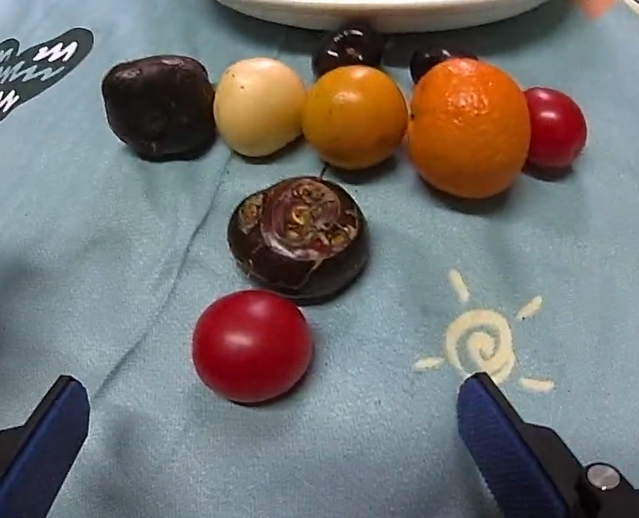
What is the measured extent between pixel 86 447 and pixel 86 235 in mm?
85

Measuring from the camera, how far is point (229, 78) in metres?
0.163

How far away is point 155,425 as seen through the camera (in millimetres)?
129

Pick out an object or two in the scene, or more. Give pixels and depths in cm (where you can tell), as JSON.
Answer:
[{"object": "dark plum", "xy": [436, 58]}, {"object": "round red fruit", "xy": [250, 356], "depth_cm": 11.6}, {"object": "orange", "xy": [471, 129], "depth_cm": 13.4}]

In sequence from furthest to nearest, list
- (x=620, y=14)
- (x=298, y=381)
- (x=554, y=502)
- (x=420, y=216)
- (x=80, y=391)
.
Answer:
(x=620, y=14) > (x=420, y=216) > (x=298, y=381) > (x=80, y=391) > (x=554, y=502)

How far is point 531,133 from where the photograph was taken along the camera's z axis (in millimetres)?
149

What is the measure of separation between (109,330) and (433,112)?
12.8 centimetres

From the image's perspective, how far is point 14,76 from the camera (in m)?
0.254

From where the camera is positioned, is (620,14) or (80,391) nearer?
(80,391)

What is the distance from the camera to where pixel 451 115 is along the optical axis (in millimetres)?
135

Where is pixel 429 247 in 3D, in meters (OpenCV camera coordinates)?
(0.036, -0.004, 0.154)

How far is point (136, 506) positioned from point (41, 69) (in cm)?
27.1

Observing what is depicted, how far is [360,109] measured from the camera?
0.147 meters

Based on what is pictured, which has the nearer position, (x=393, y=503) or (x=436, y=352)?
(x=393, y=503)

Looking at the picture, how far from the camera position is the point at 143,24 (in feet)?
0.837

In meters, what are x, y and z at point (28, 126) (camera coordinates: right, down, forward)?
(-0.160, -0.074, 0.218)

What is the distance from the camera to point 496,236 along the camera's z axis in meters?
0.152

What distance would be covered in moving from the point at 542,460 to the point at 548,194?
11.0 cm
